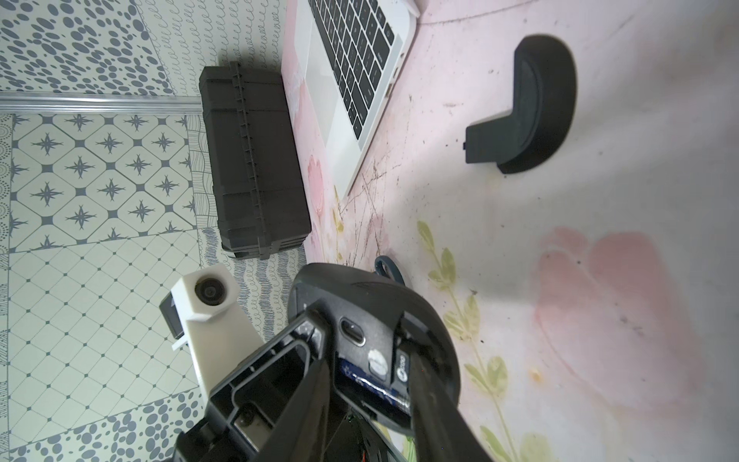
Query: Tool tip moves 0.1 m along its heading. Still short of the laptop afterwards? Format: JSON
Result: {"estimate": true}
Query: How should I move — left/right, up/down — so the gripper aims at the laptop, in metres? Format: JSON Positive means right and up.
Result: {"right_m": -0.015, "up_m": 0.129}
